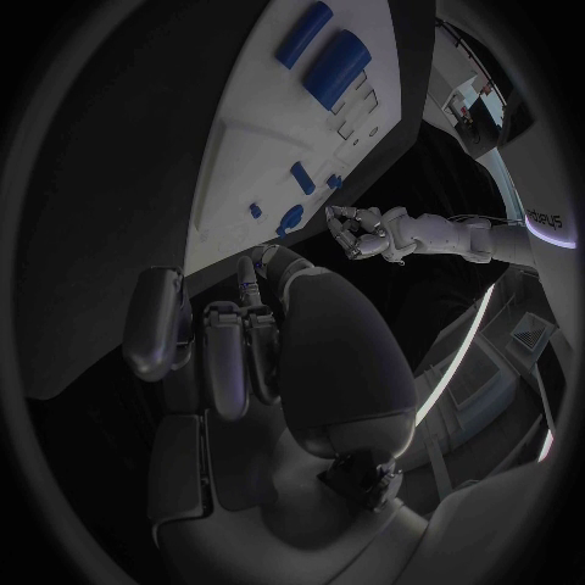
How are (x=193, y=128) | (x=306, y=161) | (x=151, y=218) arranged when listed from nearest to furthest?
(x=193, y=128), (x=151, y=218), (x=306, y=161)

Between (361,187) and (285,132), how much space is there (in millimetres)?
534

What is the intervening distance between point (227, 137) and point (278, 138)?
63mm

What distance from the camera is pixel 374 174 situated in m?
0.53

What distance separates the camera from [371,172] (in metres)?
0.48

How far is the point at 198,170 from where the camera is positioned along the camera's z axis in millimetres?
123

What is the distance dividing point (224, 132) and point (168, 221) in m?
0.10

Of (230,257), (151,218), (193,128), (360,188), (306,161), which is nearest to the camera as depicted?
(193,128)

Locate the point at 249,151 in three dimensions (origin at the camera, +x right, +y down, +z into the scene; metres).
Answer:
(-0.036, -0.103, 0.127)

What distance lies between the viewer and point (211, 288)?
399 mm

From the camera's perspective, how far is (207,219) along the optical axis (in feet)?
0.53

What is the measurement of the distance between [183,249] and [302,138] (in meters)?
0.20

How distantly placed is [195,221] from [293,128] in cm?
13.7

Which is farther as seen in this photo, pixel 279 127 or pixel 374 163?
pixel 374 163

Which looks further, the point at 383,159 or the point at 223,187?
the point at 383,159

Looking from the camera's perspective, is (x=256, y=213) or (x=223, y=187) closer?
(x=223, y=187)

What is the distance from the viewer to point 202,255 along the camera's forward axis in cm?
23.6

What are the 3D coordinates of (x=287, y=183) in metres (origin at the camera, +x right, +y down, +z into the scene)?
(-0.003, -0.127, 0.220)

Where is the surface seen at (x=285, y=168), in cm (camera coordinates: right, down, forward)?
(-0.4, -12.6, 18.7)

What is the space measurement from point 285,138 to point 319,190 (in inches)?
8.33

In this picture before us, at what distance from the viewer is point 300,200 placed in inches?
12.75

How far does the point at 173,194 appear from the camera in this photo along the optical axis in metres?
0.12

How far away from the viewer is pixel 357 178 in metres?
0.45
